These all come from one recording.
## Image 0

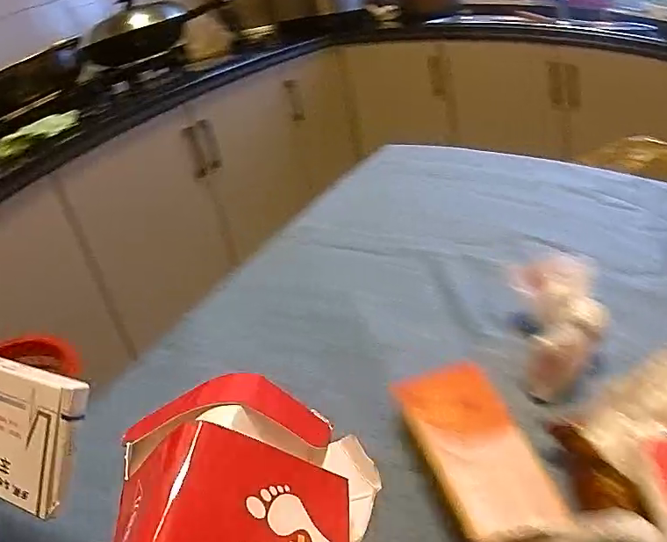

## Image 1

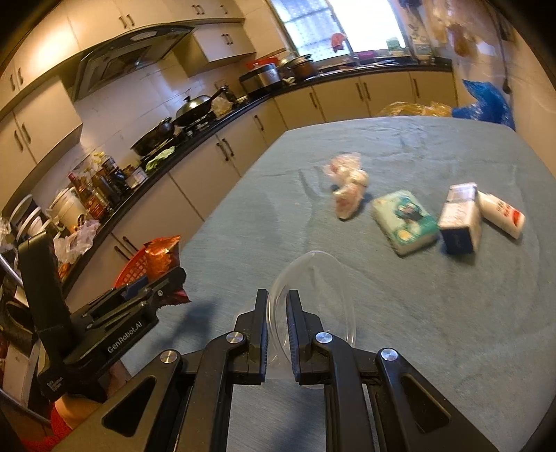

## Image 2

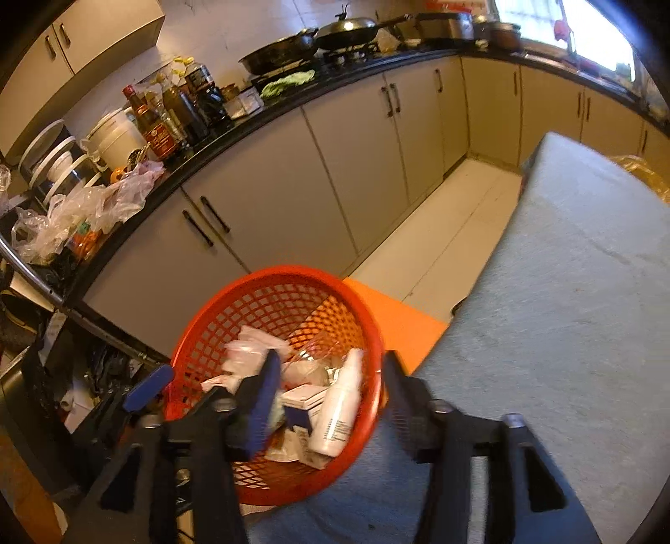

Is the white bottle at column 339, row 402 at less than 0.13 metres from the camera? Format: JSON {"result": false}
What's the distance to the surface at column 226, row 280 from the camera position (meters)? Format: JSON {"result_m": 0.7}
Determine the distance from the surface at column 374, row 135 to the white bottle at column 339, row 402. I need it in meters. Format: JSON {"result_m": 0.9}
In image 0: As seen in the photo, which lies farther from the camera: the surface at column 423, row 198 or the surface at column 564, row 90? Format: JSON {"result": "surface at column 564, row 90"}
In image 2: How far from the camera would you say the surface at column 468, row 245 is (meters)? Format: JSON {"result_m": 1.0}
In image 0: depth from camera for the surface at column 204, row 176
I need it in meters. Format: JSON {"result_m": 1.3}
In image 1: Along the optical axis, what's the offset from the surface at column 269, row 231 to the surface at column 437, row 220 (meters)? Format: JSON {"result_m": -0.1}
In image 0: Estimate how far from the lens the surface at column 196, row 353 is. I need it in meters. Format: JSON {"result_m": 0.3}
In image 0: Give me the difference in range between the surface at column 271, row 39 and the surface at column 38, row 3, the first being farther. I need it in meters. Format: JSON {"result_m": 0.4}
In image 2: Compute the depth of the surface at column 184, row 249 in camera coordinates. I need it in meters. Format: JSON {"result_m": 0.6}
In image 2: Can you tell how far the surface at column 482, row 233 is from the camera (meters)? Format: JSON {"result_m": 1.0}
